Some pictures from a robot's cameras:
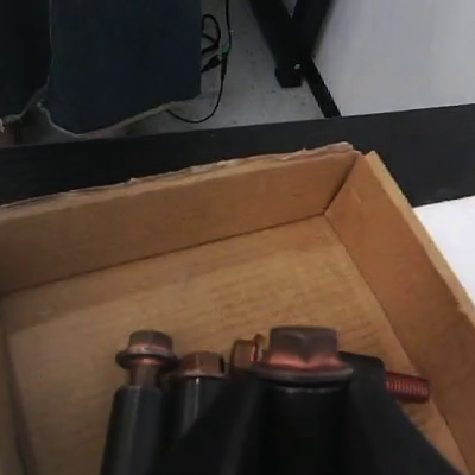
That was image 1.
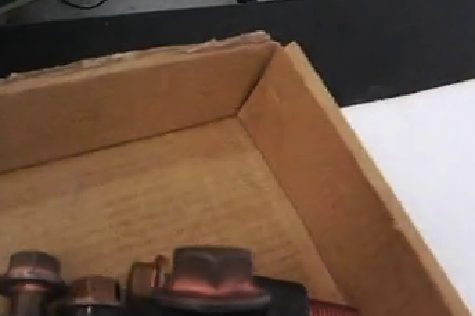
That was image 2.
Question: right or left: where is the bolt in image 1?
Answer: left

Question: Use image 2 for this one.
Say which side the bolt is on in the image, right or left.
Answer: left

